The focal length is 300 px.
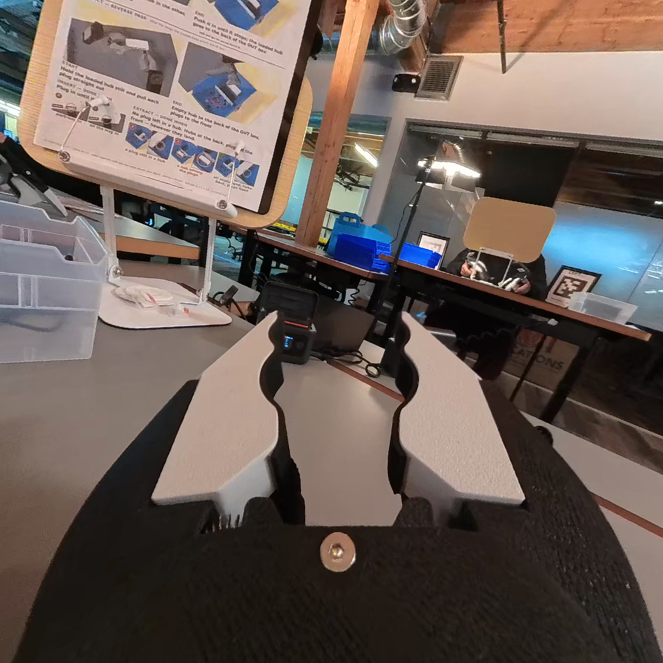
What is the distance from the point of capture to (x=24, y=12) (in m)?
4.73

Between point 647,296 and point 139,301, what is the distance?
13.022ft

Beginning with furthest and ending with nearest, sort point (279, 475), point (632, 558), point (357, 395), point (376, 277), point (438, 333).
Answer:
1. point (376, 277)
2. point (438, 333)
3. point (357, 395)
4. point (632, 558)
5. point (279, 475)

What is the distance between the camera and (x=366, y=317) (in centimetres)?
54.0

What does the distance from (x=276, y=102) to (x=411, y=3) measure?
9.673ft

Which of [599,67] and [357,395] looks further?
[599,67]

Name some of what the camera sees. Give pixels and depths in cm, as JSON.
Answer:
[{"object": "white document stand", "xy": [166, 312], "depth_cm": 44.3}, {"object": "printed instruction sheet", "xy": [174, 84], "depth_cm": 41.7}]

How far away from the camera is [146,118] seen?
16.31 inches

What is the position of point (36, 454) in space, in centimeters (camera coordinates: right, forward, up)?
(-17.5, 18.5, -7.4)

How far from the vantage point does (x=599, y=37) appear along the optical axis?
267.7 cm

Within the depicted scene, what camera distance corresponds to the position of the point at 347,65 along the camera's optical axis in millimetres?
2612

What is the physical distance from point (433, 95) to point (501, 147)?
2.96m

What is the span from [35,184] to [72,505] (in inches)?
29.32

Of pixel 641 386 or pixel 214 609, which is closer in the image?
pixel 214 609

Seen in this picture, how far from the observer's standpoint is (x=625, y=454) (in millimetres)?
2197

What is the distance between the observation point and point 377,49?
9.616ft

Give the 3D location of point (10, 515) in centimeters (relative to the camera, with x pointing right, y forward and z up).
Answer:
(-15.5, 15.0, -9.0)

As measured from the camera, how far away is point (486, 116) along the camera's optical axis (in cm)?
324.2
